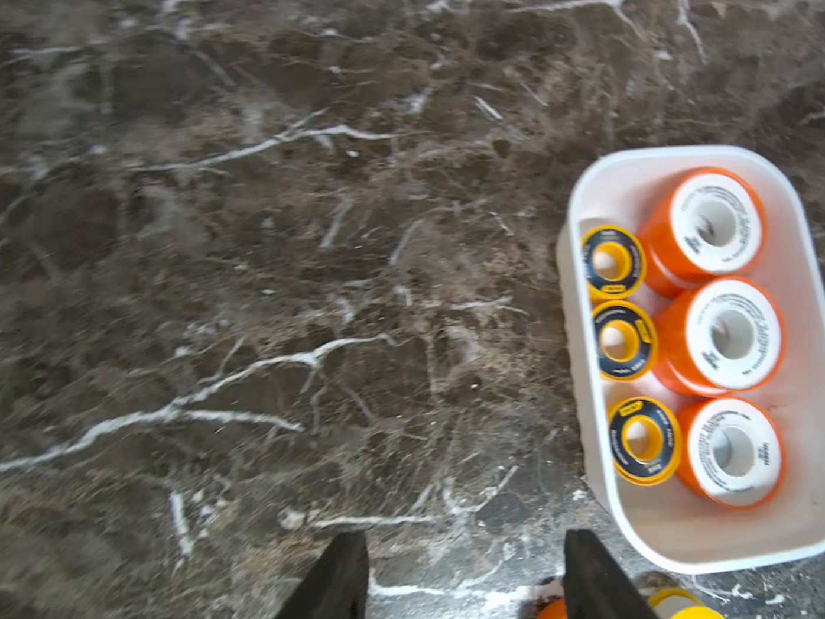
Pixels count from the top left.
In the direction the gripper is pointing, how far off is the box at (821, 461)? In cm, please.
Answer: 12.9 centimeters
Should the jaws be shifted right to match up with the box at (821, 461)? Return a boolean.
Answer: true
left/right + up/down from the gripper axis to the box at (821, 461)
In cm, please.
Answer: right: 23.3 centimeters, down: 10.2 centimeters
